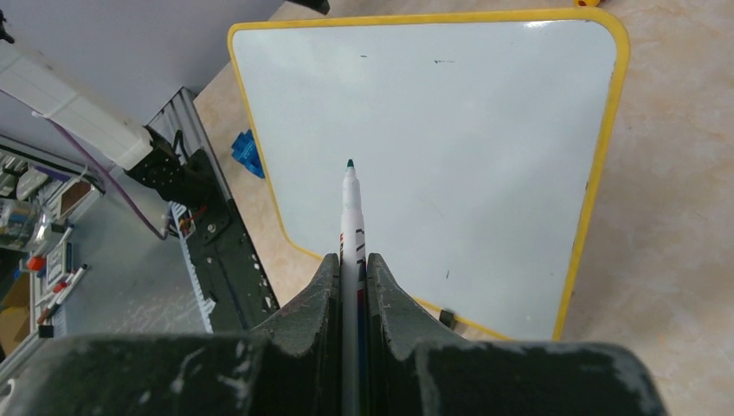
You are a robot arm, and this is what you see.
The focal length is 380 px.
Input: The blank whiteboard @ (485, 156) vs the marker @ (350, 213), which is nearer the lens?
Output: The marker.
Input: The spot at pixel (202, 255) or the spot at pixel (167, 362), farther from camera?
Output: The spot at pixel (202, 255).
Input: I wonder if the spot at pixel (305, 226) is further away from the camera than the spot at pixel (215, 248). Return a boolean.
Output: False
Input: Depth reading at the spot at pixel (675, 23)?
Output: 15.4 inches.
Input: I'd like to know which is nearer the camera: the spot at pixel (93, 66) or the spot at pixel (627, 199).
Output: The spot at pixel (627, 199).
